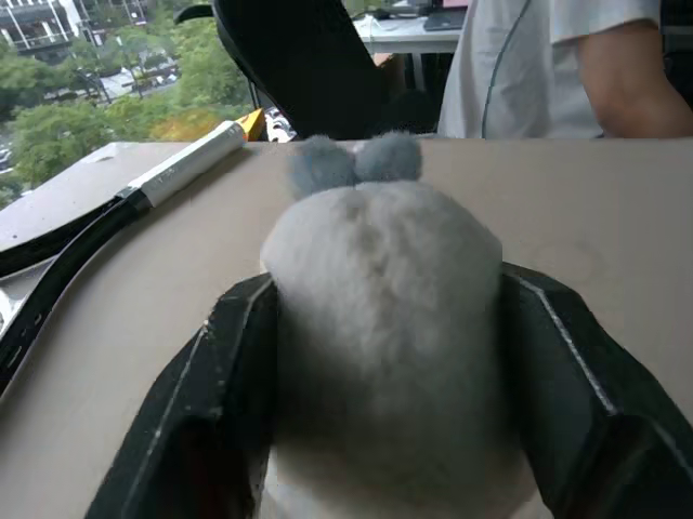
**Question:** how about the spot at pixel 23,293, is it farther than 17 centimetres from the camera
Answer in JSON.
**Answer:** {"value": true}

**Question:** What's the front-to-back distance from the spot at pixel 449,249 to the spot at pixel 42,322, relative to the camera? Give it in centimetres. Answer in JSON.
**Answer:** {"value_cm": 21.6}

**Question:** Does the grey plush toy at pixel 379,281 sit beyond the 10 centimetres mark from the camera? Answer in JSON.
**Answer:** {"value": false}

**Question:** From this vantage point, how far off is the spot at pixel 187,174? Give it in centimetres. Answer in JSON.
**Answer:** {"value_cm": 43.3}

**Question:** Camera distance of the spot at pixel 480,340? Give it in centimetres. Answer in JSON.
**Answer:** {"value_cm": 7.6}

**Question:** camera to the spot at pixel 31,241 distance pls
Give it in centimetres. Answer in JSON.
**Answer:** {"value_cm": 35.1}

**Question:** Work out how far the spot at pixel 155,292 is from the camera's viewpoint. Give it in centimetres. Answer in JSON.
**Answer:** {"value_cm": 30.9}

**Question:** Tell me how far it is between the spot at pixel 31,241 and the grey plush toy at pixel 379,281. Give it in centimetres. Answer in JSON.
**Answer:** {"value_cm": 38.7}

